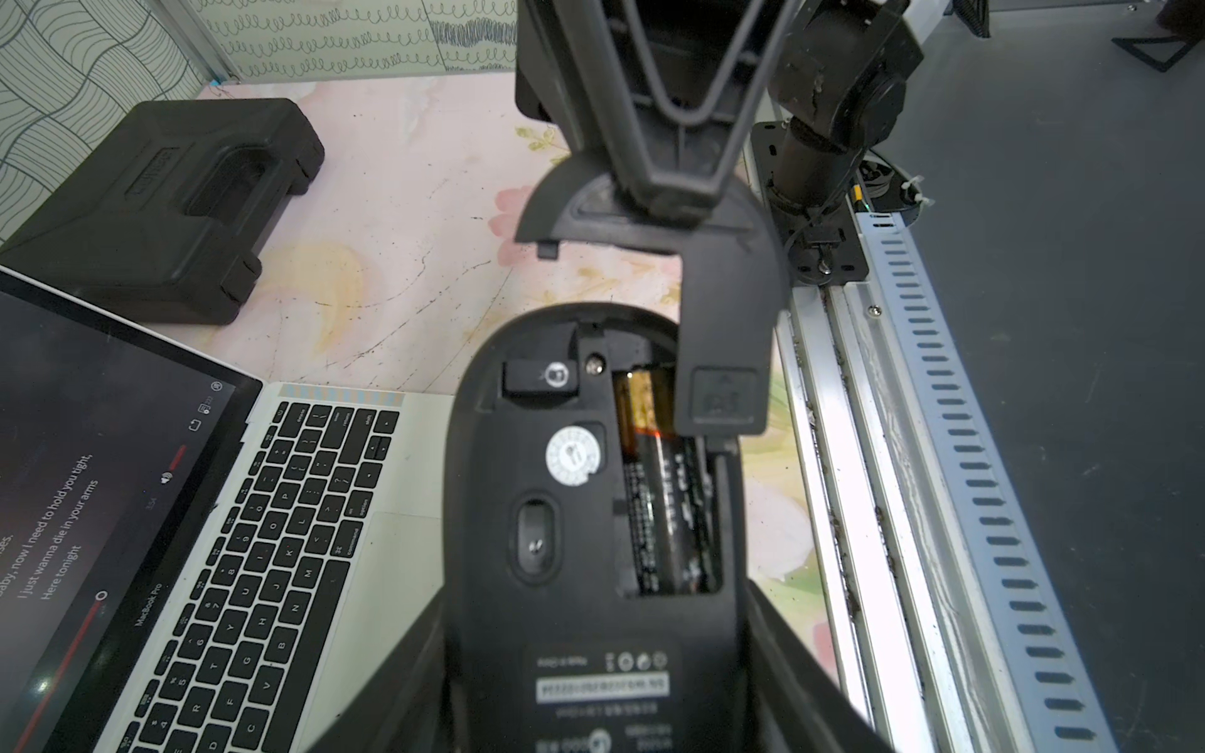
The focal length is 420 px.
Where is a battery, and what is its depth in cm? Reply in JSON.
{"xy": [663, 464], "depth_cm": 8.4}
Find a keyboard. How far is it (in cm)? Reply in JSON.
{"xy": [223, 699], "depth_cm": 24.7}
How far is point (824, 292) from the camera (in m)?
0.36
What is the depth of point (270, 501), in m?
0.30
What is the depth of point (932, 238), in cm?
37.5
